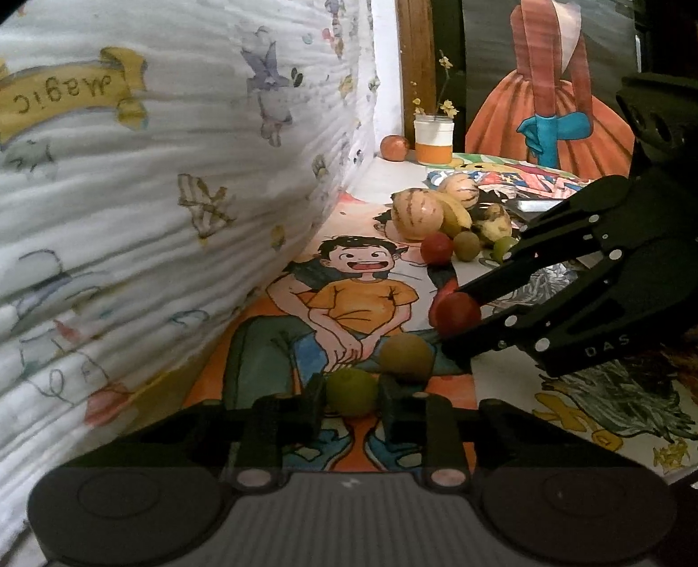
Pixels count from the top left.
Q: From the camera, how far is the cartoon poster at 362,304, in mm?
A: 233 mm.
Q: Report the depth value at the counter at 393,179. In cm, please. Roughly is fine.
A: 54 cm.
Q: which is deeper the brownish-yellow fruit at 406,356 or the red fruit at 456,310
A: The red fruit.
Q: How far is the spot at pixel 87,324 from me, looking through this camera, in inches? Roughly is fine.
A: 3 in.
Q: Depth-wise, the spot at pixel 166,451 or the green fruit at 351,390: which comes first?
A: The spot at pixel 166,451.
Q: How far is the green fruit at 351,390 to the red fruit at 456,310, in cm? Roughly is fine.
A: 8 cm.
